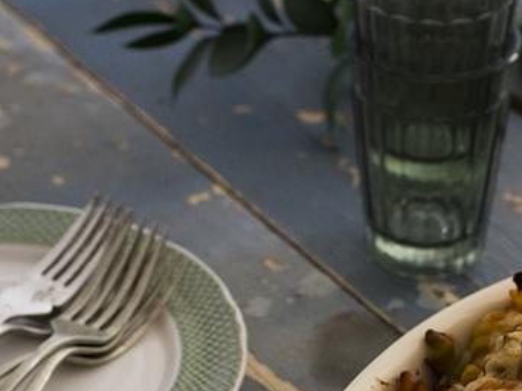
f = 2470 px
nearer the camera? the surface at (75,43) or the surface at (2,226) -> The surface at (2,226).
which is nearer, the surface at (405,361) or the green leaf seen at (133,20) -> The surface at (405,361).
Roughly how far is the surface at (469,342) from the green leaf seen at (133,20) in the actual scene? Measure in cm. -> ~30.6 centimeters.
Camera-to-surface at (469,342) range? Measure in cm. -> ~88.8 centimeters.
